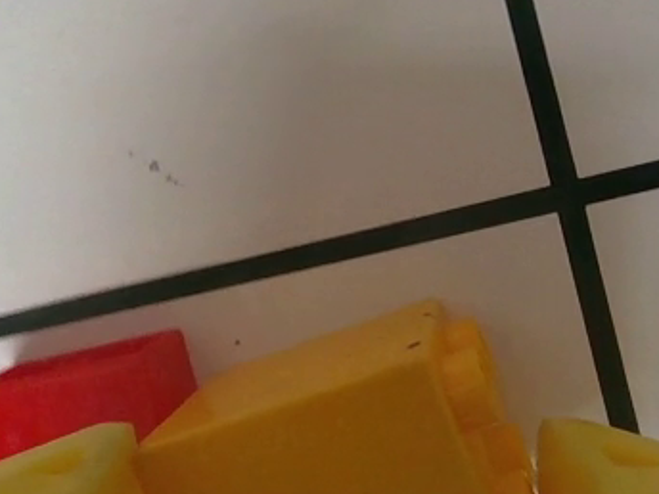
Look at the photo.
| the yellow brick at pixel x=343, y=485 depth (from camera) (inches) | 3.4 |
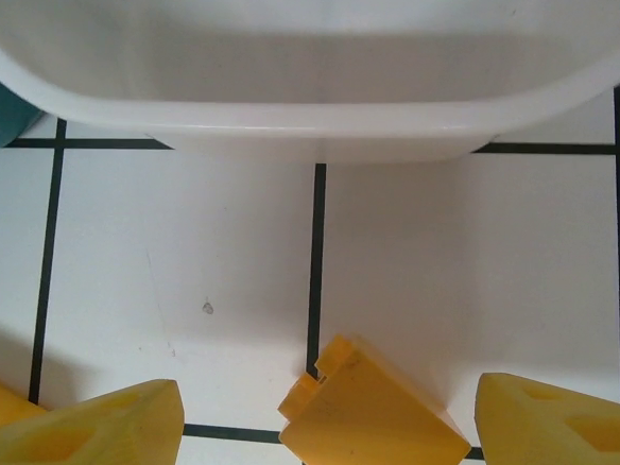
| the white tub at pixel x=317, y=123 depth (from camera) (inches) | 3.3 |
